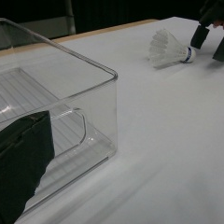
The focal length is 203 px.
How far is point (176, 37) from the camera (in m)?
0.499
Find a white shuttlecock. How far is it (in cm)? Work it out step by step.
Position in the image: (169, 47)
Opposite edges: (167, 30), (173, 63)
Span in pixels = √((173 - 167)² + (63 - 30)²) = 34 px
Physical span ≈ 5.5 cm
Distance = focal length × physical span / span in pixels = 203 × 5.5 / 34 = 32.8 cm
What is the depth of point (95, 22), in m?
1.726
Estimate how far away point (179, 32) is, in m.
0.540
